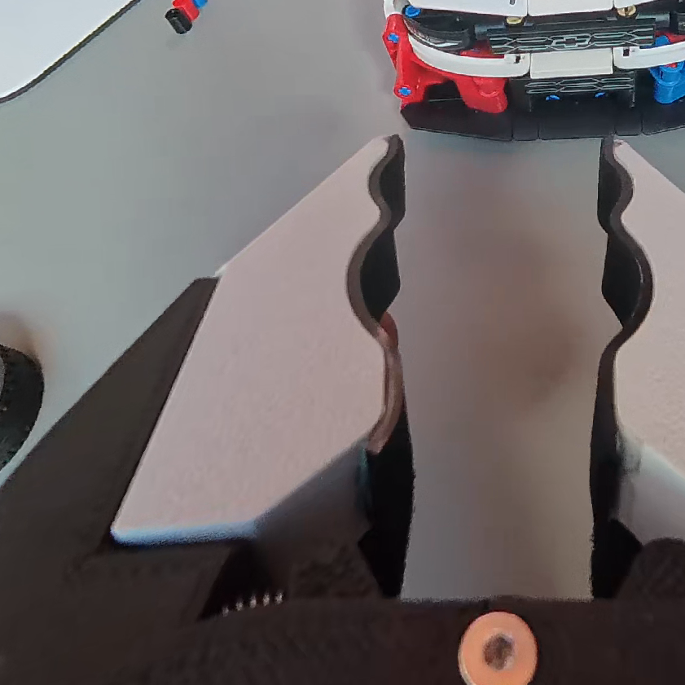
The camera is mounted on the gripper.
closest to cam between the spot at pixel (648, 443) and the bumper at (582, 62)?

The spot at pixel (648, 443)

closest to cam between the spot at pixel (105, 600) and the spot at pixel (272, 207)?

The spot at pixel (105, 600)

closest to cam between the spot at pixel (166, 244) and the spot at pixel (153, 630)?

The spot at pixel (153, 630)

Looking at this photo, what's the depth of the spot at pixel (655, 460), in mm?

67 mm

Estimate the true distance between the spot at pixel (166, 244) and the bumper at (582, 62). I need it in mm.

146 mm

